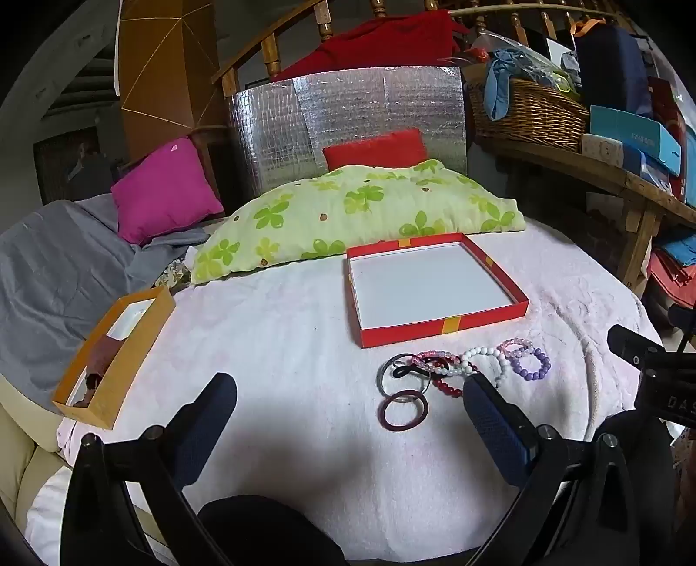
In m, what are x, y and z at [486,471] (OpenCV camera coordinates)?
(0.139, 0.172, 0.199)

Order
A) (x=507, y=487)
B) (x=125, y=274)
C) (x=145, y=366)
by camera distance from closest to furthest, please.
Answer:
1. (x=507, y=487)
2. (x=145, y=366)
3. (x=125, y=274)

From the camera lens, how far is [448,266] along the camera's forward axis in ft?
1.613

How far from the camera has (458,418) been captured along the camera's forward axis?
255 millimetres

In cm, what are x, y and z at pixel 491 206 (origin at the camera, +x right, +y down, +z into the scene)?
(37.0, -23.8, 58.5)

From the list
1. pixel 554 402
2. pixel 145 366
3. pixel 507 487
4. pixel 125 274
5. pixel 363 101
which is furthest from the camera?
pixel 363 101

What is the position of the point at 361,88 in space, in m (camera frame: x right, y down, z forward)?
(0.056, -0.866, 0.849)

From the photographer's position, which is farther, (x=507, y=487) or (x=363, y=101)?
(x=363, y=101)

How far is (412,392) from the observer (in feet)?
0.913

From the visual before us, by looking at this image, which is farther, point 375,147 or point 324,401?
point 375,147

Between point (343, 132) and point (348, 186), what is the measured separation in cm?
50.1

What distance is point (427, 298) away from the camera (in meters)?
0.423

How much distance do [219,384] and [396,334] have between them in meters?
0.281

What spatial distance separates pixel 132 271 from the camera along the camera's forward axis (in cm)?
58.1

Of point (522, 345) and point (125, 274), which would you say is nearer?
point (522, 345)

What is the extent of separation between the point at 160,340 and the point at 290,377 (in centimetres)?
33.2

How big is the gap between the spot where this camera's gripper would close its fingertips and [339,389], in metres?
0.201

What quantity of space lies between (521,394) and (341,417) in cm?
21.8

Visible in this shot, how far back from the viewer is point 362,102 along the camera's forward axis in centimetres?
88.8

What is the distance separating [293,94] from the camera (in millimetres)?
860

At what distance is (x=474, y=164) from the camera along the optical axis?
3.320 ft

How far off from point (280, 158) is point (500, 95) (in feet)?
2.995

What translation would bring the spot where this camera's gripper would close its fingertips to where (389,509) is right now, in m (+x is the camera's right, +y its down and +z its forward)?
(0.039, 0.165, 0.062)

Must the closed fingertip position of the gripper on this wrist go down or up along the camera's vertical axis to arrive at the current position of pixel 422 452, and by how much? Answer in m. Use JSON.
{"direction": "down", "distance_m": 0.123}

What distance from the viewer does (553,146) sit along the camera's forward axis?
0.553m

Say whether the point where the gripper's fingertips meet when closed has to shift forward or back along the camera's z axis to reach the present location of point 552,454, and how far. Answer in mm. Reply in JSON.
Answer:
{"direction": "back", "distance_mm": 81}

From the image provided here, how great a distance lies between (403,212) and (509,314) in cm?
34.5
